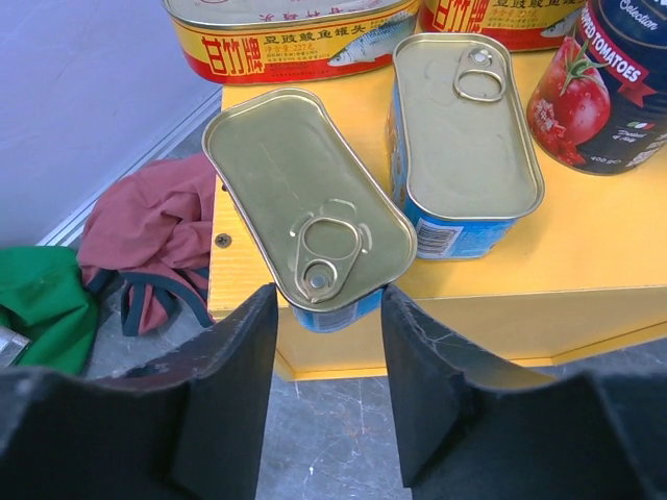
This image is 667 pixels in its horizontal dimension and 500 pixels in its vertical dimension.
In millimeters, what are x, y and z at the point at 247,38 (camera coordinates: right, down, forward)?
(-45, -113, 213)

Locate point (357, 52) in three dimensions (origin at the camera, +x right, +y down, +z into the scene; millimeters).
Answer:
(14, -114, 232)

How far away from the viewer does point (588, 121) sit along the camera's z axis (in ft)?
0.639

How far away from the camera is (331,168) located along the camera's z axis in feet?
0.539

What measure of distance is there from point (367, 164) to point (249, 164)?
82mm

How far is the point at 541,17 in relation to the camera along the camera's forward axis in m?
0.234

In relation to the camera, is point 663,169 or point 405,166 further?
point 663,169

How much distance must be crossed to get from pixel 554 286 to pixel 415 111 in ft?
0.354

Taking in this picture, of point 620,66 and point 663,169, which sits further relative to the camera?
point 663,169

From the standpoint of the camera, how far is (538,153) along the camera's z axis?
0.227 meters

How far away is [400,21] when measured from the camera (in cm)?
22.6

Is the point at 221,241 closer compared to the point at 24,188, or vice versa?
the point at 221,241

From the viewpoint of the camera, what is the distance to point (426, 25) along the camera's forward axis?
256mm

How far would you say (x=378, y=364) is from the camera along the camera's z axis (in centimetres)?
47.2

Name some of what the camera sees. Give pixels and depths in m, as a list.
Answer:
- dark tomato can (610, 94): 0.179 m
- rectangular gold tin (469, 135): 0.174 m

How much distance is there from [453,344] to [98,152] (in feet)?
2.293

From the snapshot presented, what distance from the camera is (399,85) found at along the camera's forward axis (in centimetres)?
18.1
